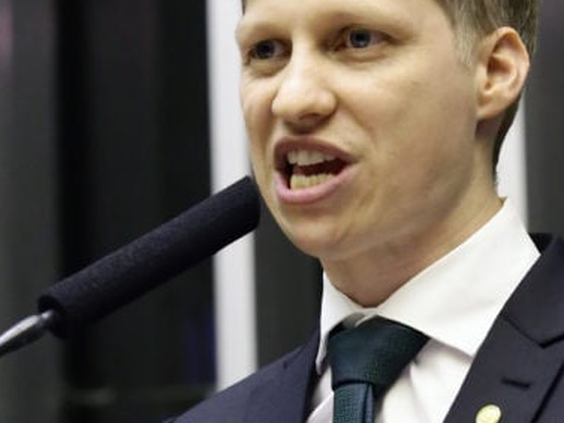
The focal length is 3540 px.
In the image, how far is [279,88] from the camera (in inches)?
123

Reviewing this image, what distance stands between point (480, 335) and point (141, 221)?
455 centimetres

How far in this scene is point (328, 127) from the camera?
121 inches

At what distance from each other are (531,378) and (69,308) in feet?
1.33

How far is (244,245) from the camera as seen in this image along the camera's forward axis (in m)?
7.46

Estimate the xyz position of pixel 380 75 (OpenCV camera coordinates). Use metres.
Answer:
(0.09, -0.12, 3.08)

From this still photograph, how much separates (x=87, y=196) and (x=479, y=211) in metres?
4.52

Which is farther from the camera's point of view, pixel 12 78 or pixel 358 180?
pixel 12 78

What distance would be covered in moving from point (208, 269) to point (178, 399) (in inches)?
12.3

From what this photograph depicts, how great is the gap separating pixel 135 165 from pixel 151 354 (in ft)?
1.36

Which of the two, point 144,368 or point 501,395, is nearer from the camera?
point 501,395

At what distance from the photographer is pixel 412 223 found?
3.14 meters

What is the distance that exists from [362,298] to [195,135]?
4417 millimetres

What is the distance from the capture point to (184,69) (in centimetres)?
770

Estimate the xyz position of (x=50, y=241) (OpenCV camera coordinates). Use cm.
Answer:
(-49, 6, 752)

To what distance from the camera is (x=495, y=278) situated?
126 inches

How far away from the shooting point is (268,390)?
3.48 meters

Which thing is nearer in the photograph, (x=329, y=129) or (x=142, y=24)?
(x=329, y=129)

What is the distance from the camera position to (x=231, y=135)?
755 cm

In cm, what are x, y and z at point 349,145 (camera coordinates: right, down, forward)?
(6, -6, 306)

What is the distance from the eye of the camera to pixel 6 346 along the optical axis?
2881mm
